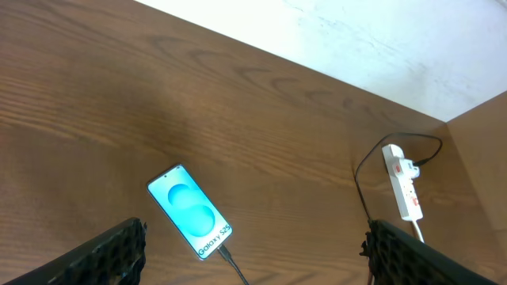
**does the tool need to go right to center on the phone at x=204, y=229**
No

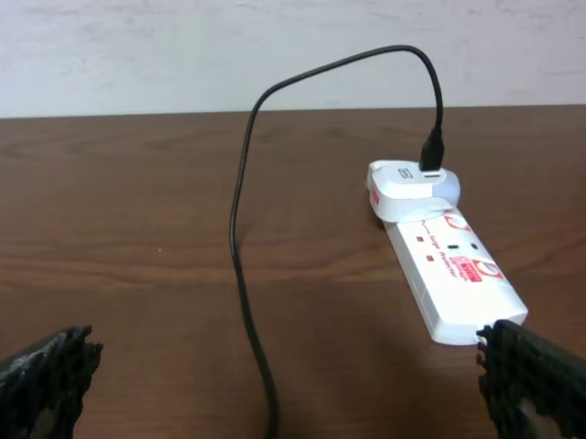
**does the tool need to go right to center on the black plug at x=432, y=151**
Yes

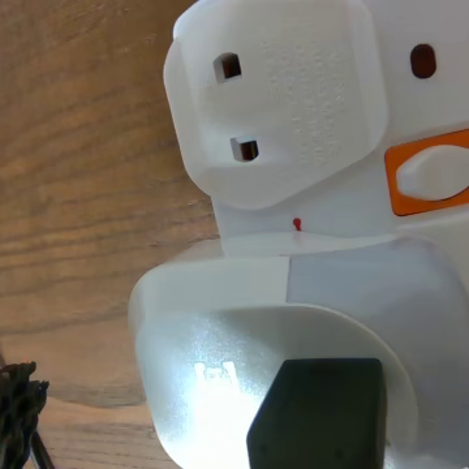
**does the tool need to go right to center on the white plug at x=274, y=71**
Yes

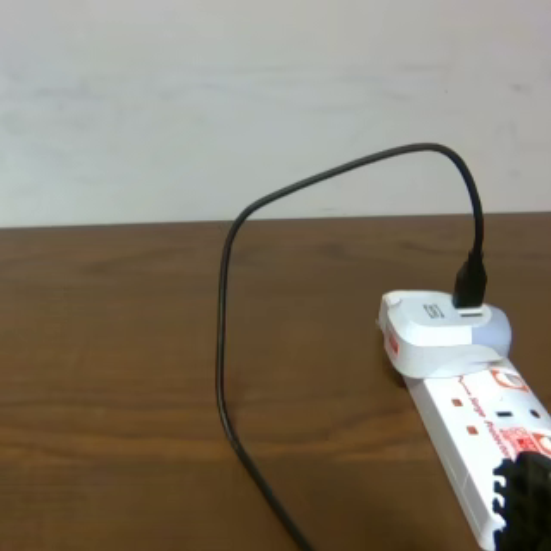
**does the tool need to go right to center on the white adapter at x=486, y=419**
Yes

